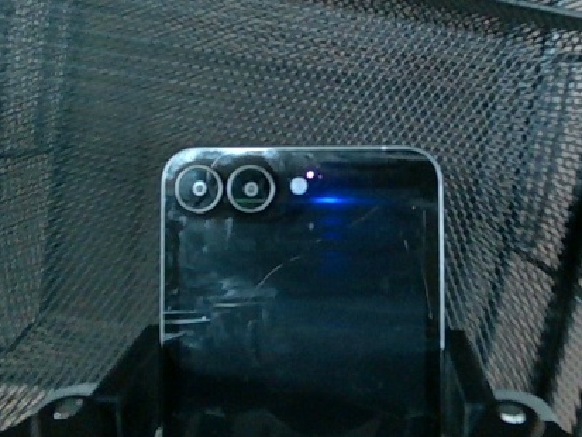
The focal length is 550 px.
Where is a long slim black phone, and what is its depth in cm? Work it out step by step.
Pixel: (303, 331)
Opposite edges: (160, 309), (442, 305)
Span in the image = sqrt((442 - 160)^2 + (309 - 305)^2) = 282 px
Actual span ≈ 7.4 cm
Depth = focal length * actual span / span in the image = 550 * 7.4 / 282 = 14.4 cm
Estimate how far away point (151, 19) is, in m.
0.287
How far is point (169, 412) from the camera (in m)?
0.138
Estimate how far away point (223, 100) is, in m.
0.295
